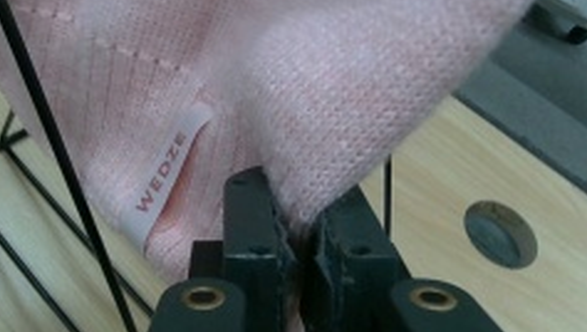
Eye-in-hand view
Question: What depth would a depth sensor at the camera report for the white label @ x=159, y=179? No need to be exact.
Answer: 15 cm

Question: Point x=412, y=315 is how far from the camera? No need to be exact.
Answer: 7 cm

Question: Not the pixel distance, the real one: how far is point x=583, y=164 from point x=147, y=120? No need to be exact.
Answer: 141 cm

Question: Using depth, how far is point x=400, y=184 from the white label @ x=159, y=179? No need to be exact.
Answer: 23 cm

